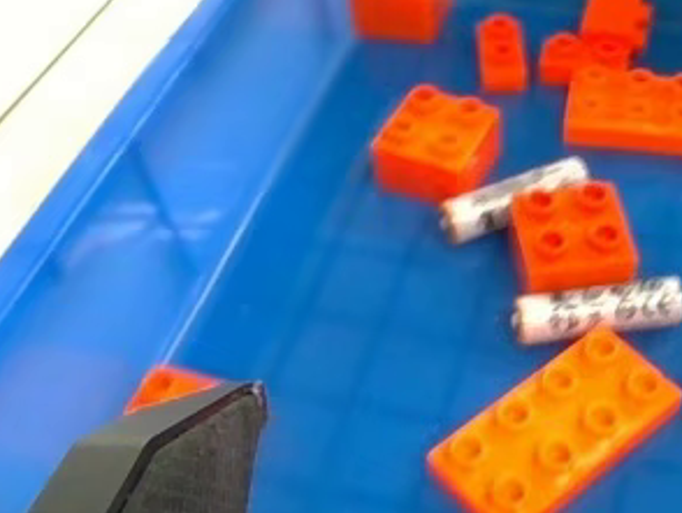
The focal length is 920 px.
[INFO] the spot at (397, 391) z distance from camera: 23.3 centimetres.
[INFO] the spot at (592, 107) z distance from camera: 28.4 centimetres.
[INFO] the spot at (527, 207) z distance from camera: 24.9 centimetres.
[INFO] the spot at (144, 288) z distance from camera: 23.9 centimetres.
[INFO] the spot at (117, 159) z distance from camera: 22.4 centimetres.
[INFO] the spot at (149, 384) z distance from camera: 23.2 centimetres.
